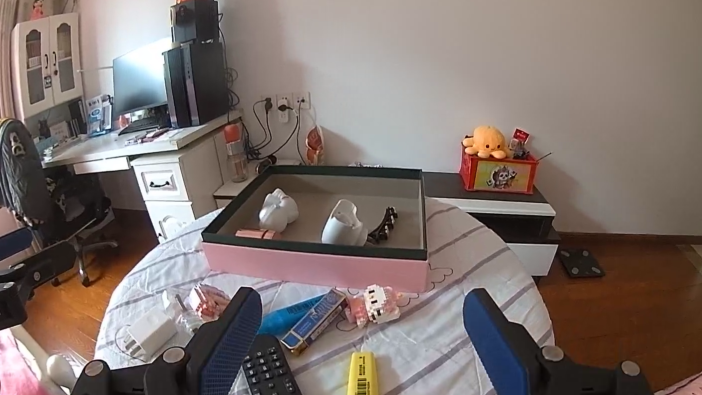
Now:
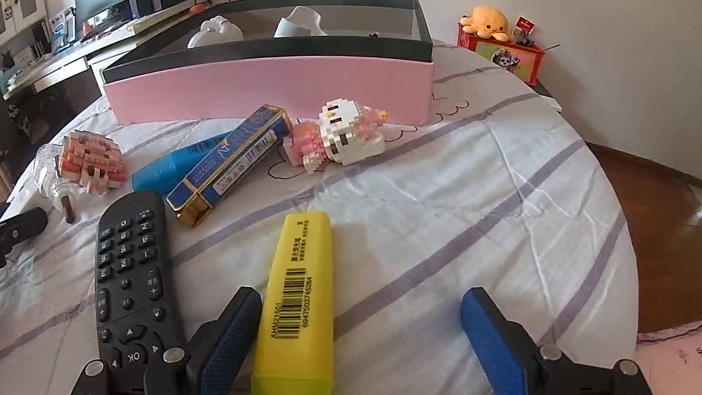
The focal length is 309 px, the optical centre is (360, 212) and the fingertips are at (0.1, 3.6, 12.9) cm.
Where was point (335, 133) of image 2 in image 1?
[374, 309]
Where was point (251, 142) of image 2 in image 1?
[329, 313]
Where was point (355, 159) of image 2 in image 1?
[384, 321]
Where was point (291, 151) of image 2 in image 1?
[349, 315]
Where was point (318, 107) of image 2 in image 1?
[362, 287]
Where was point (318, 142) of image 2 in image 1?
[365, 312]
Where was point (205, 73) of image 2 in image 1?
[283, 256]
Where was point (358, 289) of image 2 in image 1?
[388, 385]
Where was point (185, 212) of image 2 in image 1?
[295, 349]
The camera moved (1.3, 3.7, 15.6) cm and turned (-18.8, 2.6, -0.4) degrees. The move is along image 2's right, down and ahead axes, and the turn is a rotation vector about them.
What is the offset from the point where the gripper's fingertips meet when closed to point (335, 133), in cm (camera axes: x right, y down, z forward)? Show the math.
In image 1: (374, 309)
Lens distortion: too large to triangulate
Depth by eye ~ 15.4 cm
Right of the camera = (x - centre x) * depth / focal length = (335 - 360) * 15.4 / 309 = -1.2 cm
Down from the camera = (y - centre y) * depth / focal length = (133 - 212) * 15.4 / 309 = -3.9 cm
From the fingertips = (right, down, depth) - fingertips = (-1.2, -3.9, 15.4) - (0.1, 3.6, 12.9) = (-1.3, -7.5, 2.5) cm
Between the fingers? no
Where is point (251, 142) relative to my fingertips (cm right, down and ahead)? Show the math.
In image 1: (329, 313)
Lens distortion: too large to triangulate
Depth by eye ~ 15.2 cm
Right of the camera ~ -5.7 cm
Down from the camera ~ -3.7 cm
From the fingertips = (right, down, depth) - fingertips = (-5.7, -3.7, 15.2) - (0.1, 3.6, 12.9) = (-5.8, -7.3, 2.3) cm
Between the fingers? no
